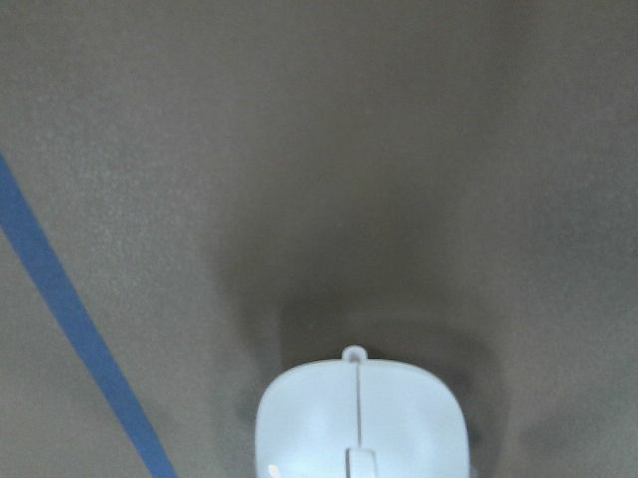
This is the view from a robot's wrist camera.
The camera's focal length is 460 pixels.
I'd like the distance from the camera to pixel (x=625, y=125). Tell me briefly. Roughly 0.090 meters from the viewpoint.
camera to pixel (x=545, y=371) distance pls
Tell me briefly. Roughly 0.128 meters.
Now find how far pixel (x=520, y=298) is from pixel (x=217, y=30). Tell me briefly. Roughly 0.092 meters in a straight line.
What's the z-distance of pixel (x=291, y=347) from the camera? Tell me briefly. That's 0.129 meters.
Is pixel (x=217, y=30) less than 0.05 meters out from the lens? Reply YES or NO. NO.
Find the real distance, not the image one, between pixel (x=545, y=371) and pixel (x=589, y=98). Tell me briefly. I'd say 0.076 meters.
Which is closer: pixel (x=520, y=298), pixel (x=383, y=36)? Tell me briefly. The closer one is pixel (x=383, y=36).
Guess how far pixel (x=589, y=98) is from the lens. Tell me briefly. 0.088 meters from the camera.
